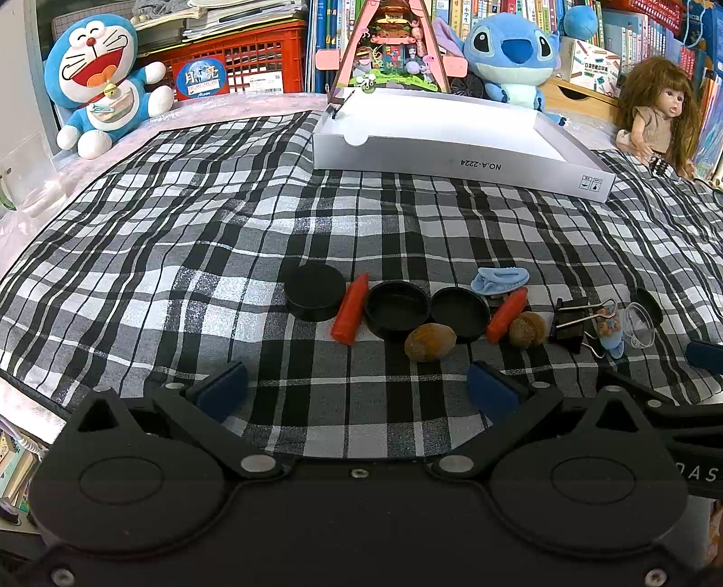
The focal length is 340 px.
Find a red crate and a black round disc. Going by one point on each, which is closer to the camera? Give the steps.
Red crate: at (277, 48), depth ≈ 43.9 cm
Black round disc: at (315, 290), depth ≈ 17.4 cm
Comparison: 17.4 < 43.9
Answer: black round disc
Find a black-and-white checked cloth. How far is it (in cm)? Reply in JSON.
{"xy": [154, 282], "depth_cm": 18.0}
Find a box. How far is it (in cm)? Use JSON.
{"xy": [445, 151], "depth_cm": 26.0}
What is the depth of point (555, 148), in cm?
36.4
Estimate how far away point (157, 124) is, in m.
0.43
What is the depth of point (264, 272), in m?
0.19
